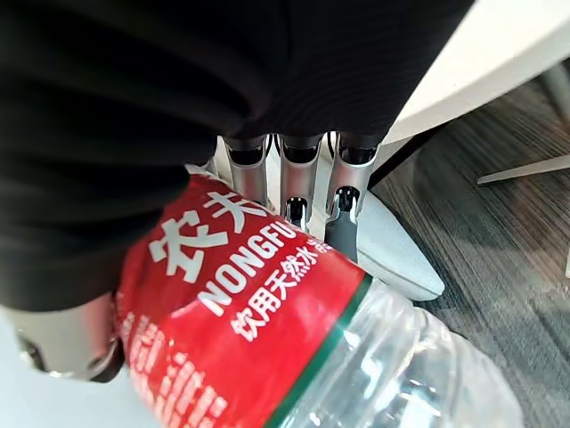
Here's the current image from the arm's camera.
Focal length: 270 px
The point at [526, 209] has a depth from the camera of 58.6 cm.
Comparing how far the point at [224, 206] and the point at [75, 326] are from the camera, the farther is the point at [224, 206].
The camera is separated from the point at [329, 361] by 6.6 cm.
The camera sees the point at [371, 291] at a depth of 7.7 cm.
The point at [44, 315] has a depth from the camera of 6.1 cm.
